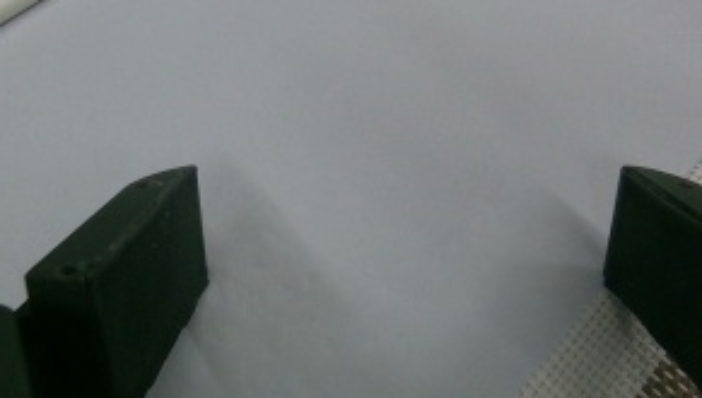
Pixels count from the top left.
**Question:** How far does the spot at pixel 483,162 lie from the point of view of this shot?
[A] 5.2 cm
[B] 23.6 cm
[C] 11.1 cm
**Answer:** [C]

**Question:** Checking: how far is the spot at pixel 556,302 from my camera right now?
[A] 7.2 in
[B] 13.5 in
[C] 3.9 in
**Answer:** [C]

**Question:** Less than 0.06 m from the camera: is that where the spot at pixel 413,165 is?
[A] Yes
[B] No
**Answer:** [B]

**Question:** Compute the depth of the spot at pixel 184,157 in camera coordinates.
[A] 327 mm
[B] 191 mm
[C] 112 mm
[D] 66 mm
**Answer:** [C]

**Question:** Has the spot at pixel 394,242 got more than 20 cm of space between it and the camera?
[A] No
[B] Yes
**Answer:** [A]

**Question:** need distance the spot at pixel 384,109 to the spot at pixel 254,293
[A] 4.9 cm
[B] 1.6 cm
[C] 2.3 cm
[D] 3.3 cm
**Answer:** [A]

